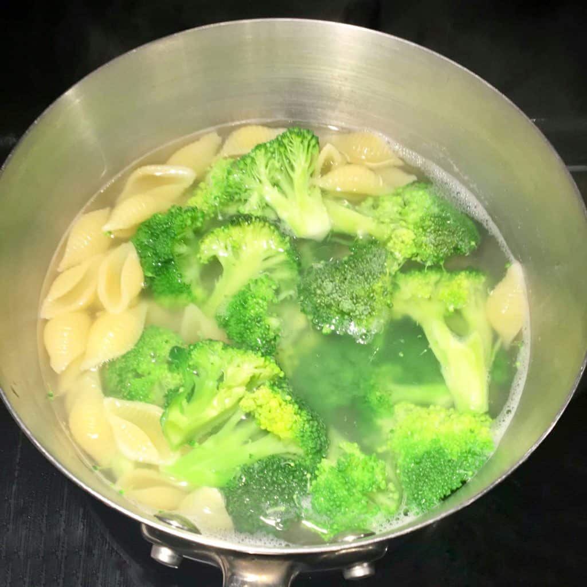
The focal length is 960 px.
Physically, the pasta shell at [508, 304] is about 3.1 centimetres in length.
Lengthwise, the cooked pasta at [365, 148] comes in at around 3.3 centimetres.
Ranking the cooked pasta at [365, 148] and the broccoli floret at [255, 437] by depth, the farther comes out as the cooked pasta.
